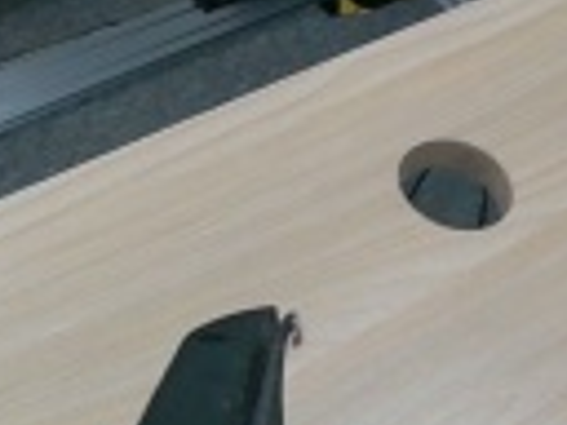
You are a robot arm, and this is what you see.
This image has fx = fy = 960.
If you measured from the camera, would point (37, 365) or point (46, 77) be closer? point (37, 365)
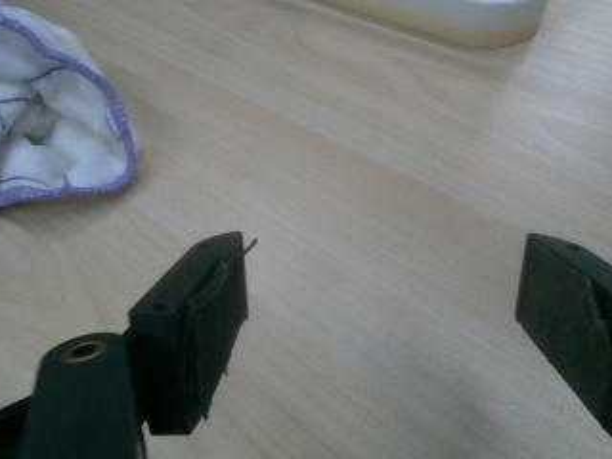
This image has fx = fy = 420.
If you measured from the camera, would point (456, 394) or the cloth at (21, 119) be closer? point (456, 394)
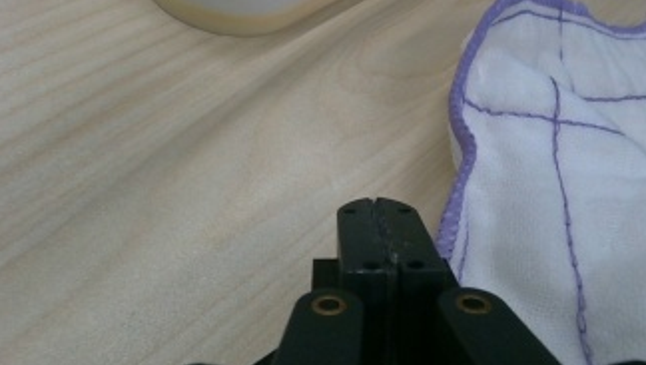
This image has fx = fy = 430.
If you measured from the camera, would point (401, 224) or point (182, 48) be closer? point (401, 224)
